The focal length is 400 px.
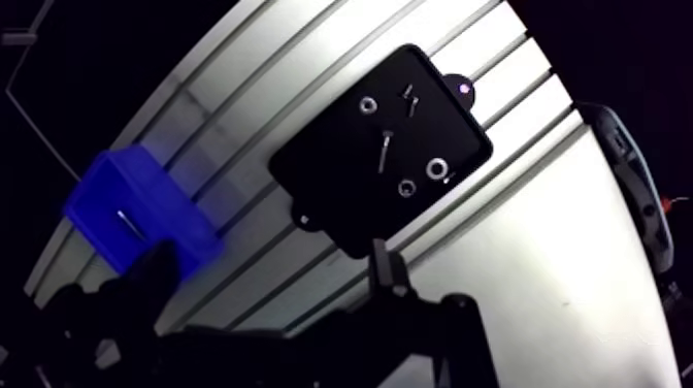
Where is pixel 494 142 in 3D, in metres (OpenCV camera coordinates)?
(0.168, -0.068, 0.410)

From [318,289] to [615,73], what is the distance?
120.5cm

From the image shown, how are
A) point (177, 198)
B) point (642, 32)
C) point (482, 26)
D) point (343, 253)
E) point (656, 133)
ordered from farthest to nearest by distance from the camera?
point (656, 133) → point (642, 32) → point (343, 253) → point (177, 198) → point (482, 26)

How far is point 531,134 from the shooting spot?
40.5 centimetres

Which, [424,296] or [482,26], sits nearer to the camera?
[482,26]

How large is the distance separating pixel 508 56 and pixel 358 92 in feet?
0.56

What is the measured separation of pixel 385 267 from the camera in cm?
14.1

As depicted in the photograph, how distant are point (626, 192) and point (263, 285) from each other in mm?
483

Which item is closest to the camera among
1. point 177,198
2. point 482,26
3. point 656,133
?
point 482,26

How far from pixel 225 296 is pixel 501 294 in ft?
1.15

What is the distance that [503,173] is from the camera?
0.42 meters

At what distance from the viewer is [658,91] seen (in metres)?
1.03

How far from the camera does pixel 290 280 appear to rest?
47.6cm

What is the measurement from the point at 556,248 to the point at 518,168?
0.12m

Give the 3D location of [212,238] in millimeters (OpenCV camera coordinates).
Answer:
(-146, 39, 430)

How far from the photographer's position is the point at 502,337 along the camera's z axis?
48.3 centimetres

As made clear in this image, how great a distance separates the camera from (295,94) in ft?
1.31

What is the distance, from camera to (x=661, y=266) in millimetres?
442

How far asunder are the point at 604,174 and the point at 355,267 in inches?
12.98

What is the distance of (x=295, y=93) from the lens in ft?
1.31

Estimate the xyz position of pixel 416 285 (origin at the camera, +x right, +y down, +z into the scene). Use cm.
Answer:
(8.8, 9.6, 45.9)

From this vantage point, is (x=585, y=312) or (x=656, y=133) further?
(x=656, y=133)

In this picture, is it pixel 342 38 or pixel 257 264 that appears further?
pixel 257 264
